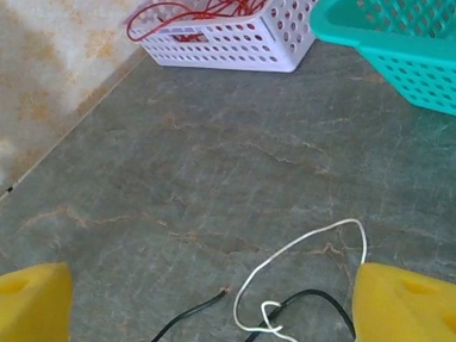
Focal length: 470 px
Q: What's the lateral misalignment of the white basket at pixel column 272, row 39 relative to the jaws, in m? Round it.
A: 0.06 m right
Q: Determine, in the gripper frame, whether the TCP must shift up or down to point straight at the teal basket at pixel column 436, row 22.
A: Down
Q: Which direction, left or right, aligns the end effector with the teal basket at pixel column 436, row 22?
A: Right
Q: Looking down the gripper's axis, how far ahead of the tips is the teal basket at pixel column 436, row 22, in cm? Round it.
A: Approx. 30 cm
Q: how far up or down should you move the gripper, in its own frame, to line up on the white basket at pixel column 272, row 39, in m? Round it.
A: 0.06 m down
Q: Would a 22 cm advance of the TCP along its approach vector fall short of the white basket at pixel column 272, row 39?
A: Yes
